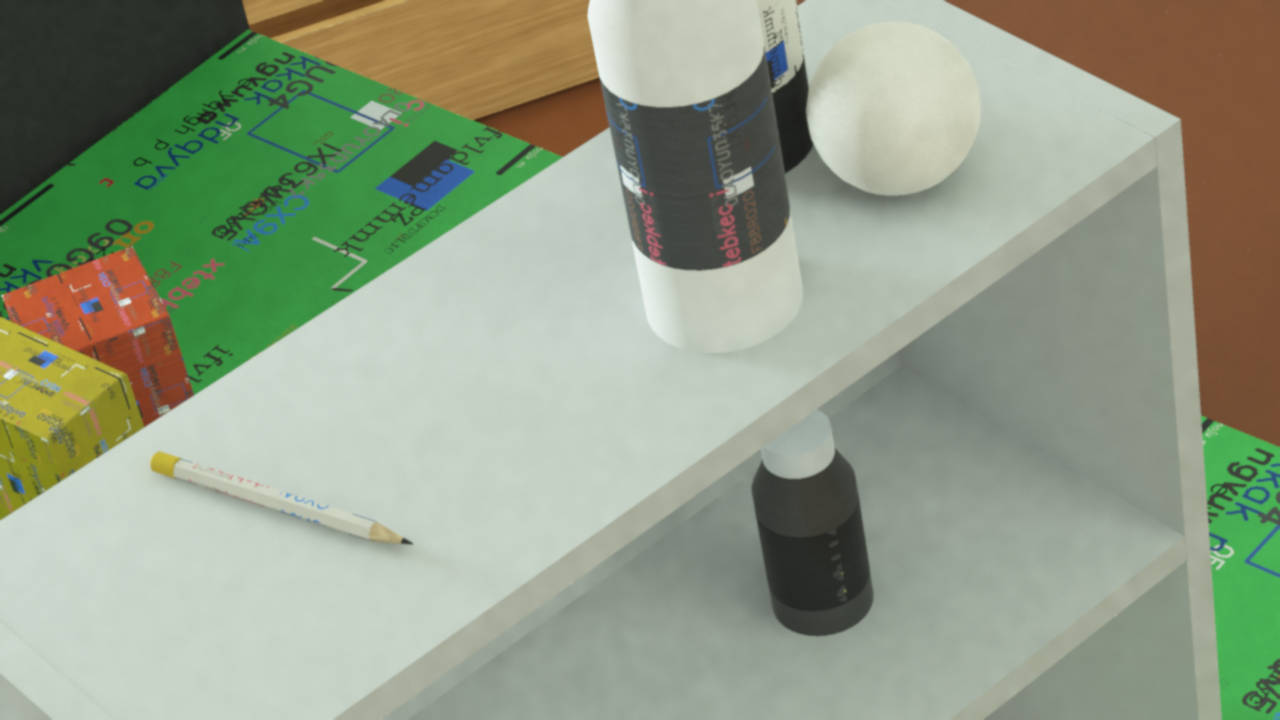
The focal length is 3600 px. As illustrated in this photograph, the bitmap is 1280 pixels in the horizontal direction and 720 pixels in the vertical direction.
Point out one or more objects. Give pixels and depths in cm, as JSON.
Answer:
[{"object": "bottle", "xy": [812, 531], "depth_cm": 148.5}, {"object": "ball", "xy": [893, 108], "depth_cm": 134.9}]

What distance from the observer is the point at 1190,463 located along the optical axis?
4.968ft

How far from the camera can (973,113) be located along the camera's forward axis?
1367mm

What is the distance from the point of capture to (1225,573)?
6.033 ft

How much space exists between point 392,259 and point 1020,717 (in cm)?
57.1

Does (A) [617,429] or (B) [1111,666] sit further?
(B) [1111,666]

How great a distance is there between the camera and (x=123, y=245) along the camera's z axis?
2193 millimetres

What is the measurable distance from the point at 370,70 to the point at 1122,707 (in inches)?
69.30

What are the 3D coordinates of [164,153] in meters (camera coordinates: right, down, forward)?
(-0.299, -0.130, 2.260)

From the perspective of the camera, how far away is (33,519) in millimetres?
1328

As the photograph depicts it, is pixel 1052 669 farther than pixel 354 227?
No

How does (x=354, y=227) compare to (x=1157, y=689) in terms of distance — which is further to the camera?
(x=354, y=227)

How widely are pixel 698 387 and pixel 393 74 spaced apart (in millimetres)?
2017

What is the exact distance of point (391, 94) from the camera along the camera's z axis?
227.1 cm

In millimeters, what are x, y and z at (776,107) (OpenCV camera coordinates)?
(53, -98, 1396)

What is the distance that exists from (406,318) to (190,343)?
74.7cm

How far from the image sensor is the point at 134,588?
1291mm

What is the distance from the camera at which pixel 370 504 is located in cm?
130.6
